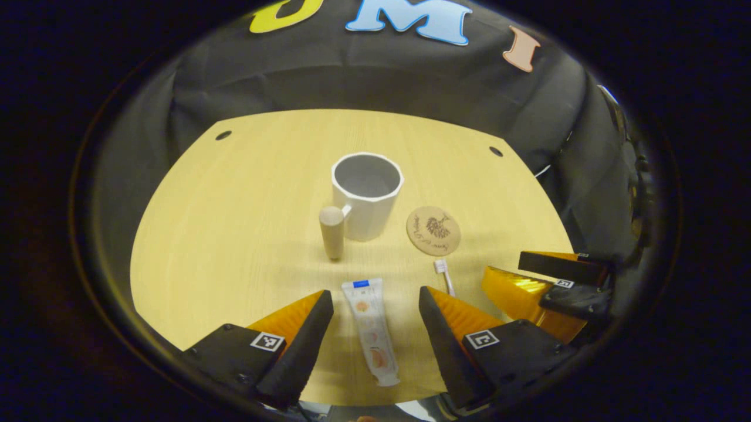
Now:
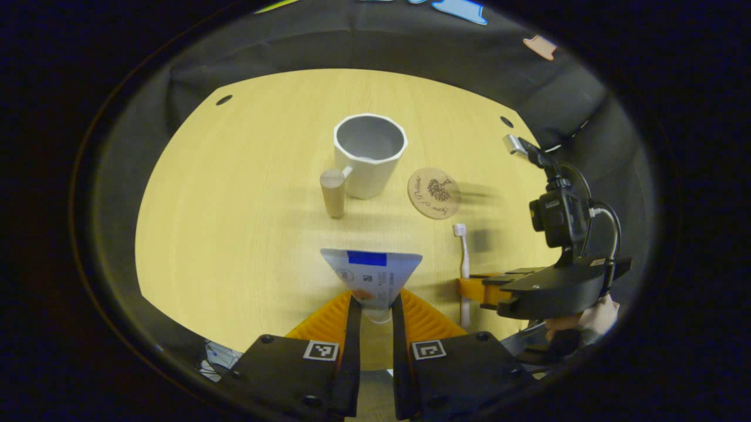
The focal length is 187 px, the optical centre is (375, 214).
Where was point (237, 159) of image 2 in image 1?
[235, 195]
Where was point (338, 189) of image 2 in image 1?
[338, 227]
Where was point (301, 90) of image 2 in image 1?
[298, 130]
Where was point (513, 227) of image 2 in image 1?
[515, 259]
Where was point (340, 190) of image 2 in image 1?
[339, 229]
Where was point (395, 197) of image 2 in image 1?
[395, 237]
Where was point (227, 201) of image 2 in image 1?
[224, 237]
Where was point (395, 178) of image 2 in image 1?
[393, 218]
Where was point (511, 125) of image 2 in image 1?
[501, 154]
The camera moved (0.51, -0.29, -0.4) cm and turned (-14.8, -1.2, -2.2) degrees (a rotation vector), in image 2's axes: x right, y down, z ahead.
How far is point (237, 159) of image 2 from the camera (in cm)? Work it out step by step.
Match in image 1: (235, 195)
Lens distortion: too large to triangulate
Depth by eye ~ 29.9 cm
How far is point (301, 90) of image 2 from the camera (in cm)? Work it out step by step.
Match in image 1: (298, 130)
Lens distortion: too large to triangulate
Depth by eye ~ 39.9 cm
